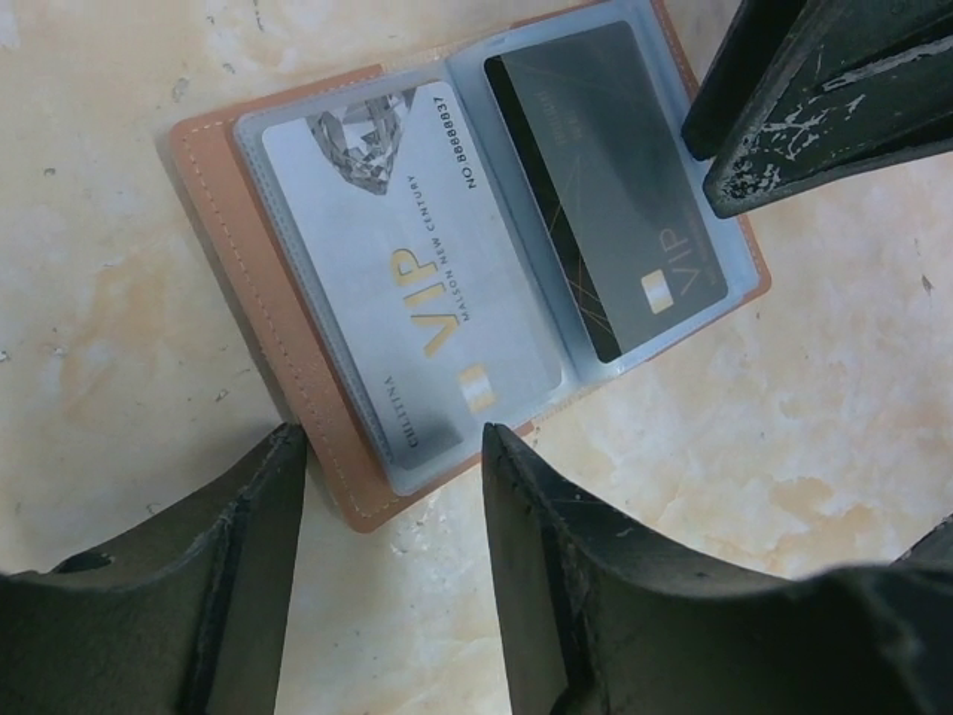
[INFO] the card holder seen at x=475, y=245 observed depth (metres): 0.16
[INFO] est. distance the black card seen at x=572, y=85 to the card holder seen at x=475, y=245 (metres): 0.06
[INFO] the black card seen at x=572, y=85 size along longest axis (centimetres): 8
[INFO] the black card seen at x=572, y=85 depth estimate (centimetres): 17
